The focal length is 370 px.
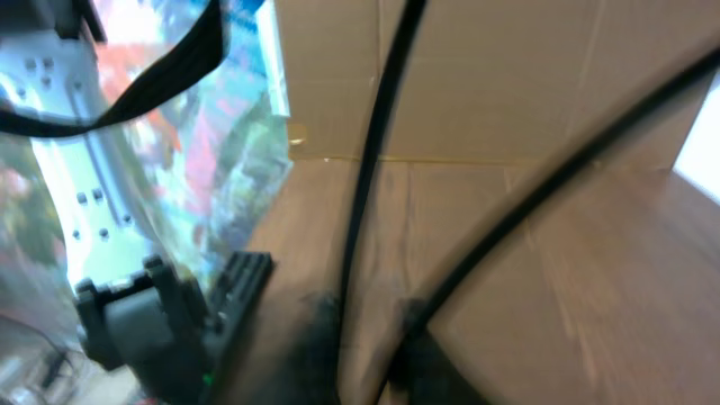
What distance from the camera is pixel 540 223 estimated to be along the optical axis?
0.60m

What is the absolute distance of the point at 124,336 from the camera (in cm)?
28.1

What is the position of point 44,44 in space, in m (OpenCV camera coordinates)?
(-0.220, -0.110, 0.255)

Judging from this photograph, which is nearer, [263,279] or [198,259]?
[263,279]

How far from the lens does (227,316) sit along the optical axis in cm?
43.4

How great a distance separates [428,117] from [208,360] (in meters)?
0.60

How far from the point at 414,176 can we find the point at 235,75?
441 millimetres

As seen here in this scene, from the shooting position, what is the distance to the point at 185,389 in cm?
34.4

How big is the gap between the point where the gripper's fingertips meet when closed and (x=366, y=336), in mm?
360

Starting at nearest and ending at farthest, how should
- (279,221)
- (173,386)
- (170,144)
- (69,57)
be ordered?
(69,57) < (173,386) < (279,221) < (170,144)

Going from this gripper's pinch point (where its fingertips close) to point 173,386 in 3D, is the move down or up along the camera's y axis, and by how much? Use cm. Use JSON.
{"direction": "down", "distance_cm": 13.9}

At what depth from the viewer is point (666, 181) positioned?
697 millimetres

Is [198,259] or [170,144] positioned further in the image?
[198,259]

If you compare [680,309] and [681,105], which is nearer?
[680,309]

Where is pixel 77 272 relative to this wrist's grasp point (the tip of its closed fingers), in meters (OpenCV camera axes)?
(-0.213, 0.020, 0.181)

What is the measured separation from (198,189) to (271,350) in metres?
0.66

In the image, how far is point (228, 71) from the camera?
78.3 centimetres

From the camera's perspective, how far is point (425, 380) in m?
0.06

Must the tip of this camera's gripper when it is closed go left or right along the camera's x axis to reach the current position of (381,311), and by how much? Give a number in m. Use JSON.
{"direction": "right", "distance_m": 0.032}

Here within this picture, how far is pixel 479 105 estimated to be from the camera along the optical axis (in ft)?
2.42

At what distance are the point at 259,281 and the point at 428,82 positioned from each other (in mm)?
501

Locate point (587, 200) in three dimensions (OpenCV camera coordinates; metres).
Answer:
(0.417, 0.001, 0.654)

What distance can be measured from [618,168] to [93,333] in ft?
2.94

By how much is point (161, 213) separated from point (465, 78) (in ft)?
2.84

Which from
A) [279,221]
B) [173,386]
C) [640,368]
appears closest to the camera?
[173,386]

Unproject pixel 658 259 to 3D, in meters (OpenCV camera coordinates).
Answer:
(0.434, 0.085, 0.518)

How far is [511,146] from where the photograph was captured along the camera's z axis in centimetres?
77.4
